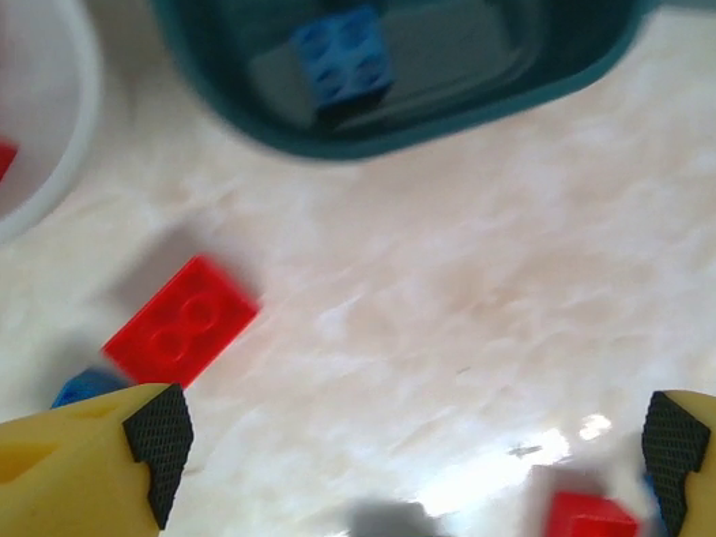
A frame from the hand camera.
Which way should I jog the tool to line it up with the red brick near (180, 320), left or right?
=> For the red brick near (180, 320), it's left.
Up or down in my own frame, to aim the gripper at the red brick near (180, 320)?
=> Shift down.
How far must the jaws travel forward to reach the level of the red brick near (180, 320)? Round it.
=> I'd say 9 cm.
